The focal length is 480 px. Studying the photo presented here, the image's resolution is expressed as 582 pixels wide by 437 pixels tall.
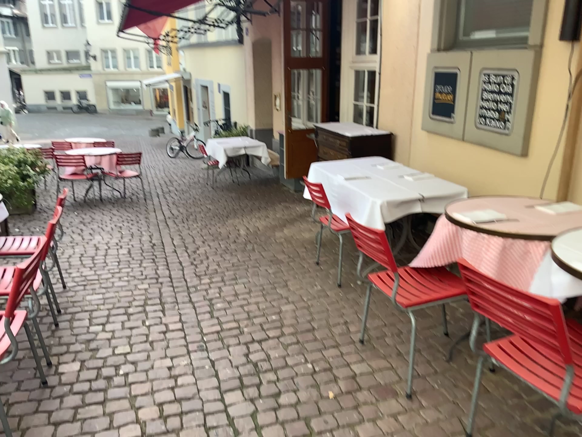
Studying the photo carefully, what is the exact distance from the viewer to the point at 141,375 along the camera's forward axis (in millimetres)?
2432

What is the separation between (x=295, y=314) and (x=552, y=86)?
2207mm

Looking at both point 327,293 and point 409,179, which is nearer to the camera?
point 327,293

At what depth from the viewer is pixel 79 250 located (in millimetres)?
4609

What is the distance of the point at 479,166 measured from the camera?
3.91 m

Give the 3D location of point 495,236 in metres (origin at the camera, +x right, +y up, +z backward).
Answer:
(0.91, -0.08, -2.10)

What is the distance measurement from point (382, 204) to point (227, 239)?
209cm

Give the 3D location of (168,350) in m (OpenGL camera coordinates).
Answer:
(-0.65, -0.73, -2.69)

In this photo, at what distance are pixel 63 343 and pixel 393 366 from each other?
182 centimetres

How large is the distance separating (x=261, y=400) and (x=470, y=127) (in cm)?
283

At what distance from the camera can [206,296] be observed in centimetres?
348

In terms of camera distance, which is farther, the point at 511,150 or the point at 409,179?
the point at 409,179

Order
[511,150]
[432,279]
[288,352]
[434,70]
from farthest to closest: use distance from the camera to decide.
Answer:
[434,70] → [511,150] → [288,352] → [432,279]

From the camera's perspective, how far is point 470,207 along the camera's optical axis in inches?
96.1

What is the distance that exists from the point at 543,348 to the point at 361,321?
4.69 ft

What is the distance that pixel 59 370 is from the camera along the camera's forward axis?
2469 millimetres

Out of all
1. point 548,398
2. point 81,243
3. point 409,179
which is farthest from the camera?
point 81,243

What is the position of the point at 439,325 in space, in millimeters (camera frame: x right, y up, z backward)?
(897, -627, -2850)

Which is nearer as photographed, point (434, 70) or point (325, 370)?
point (325, 370)

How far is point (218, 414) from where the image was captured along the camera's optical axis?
2.12 m

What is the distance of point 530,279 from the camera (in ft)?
6.36

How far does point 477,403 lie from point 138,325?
1.99 metres

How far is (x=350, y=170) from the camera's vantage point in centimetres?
416
